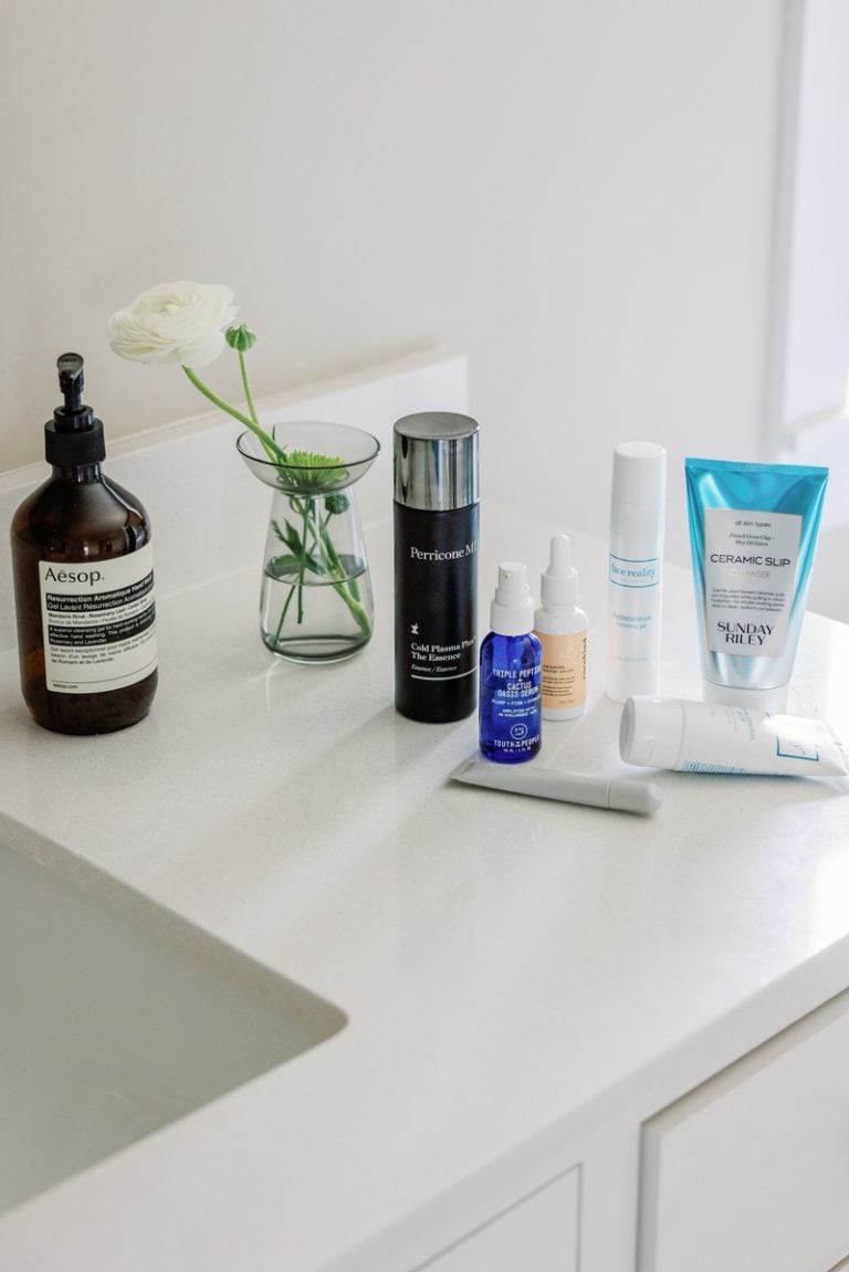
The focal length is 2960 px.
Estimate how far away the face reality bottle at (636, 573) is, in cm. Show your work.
Endpoints: (639, 442), (631, 696)
Physical span ≈ 13.7 cm
Apparent span = sqrt((639 - 631)^2 + (696 - 442)^2) = 254 px
Depth = focal length * physical span / apparent span = 2960 * 13.7 / 254 = 159.7 cm
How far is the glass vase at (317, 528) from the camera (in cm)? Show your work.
Endpoints: (309, 422), (309, 664)
Physical span ≈ 13.5 cm
Apparent span = 664 - 422 = 242 px
Depth = focal length * physical span / apparent span = 2960 * 13.5 / 242 = 165.1 cm
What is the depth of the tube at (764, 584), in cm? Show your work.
Endpoints: (756, 464), (739, 705)
Physical span ≈ 12.8 cm
Apparent span = sqrt((756 - 739)^2 + (705 - 464)^2) = 242 px
Depth = focal length * physical span / apparent span = 2960 * 12.8 / 242 = 156.6 cm
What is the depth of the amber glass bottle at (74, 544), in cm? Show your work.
Endpoints: (67, 353), (93, 735)
Physical span ≈ 20.1 cm
Apparent span = sqrt((93 - 67)^2 + (735 - 353)^2) = 383 px
Depth = focal length * physical span / apparent span = 2960 * 20.1 / 383 = 155.3 cm
